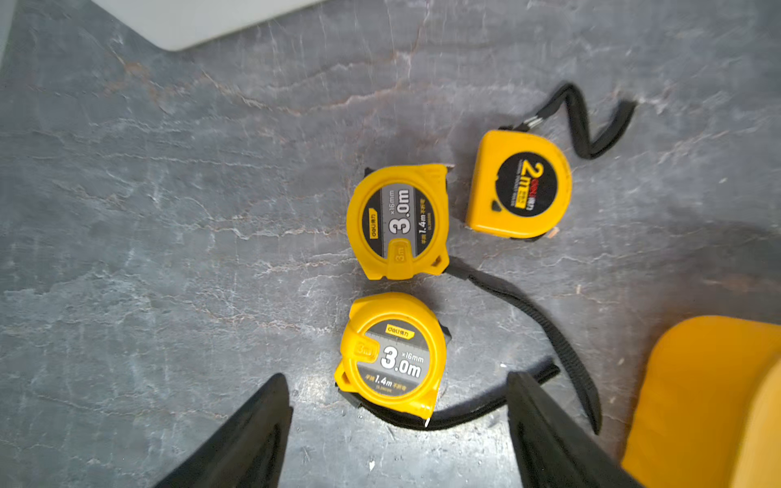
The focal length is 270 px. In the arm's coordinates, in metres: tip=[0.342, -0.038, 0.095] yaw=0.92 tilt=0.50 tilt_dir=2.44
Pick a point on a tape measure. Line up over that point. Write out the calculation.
Tape measure: pixel (391, 367)
Spot straight below the gripper: (392, 338)
Error right in the picture: about -0.001 m
Error up in the picture: about -0.016 m
Picture right, in the arm's axes = (cos(yaw), sin(yaw)) = (cos(0.92), sin(0.92)) = (0.606, 0.796)
Picture up, in the arm's axes = (-sin(yaw), cos(yaw)) = (-0.796, 0.606)
Move = error right * picture right + error up * picture up = -0.001 * (0.606, 0.796) + (-0.016) * (-0.796, 0.606) = (0.012, -0.010) m
New position = tip + move = (0.342, -0.038) + (0.012, -0.010) = (0.354, -0.048) m
Distance to move = sqrt(0.012^2 + (-0.010)^2) = 0.016 m
Lined up already (within 0.02 m)? 0.016 < 0.02, so yes
